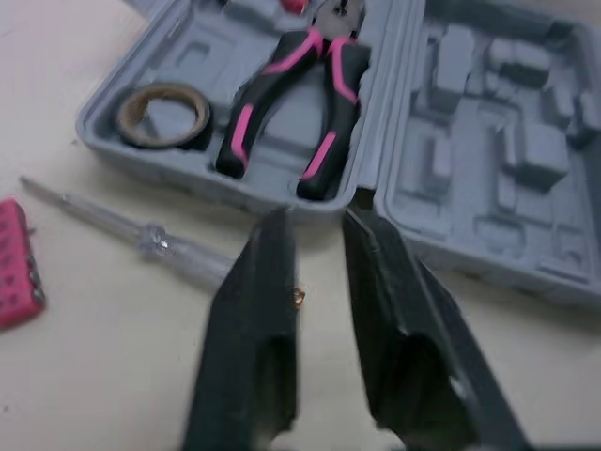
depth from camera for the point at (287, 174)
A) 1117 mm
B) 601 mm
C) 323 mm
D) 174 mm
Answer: D) 174 mm
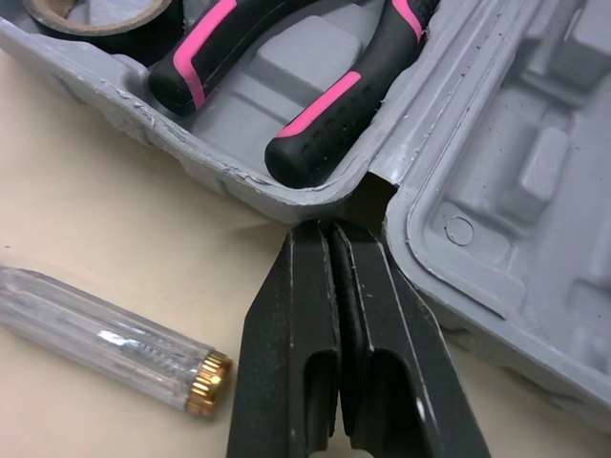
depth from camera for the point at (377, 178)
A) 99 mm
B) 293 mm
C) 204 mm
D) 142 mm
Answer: A) 99 mm
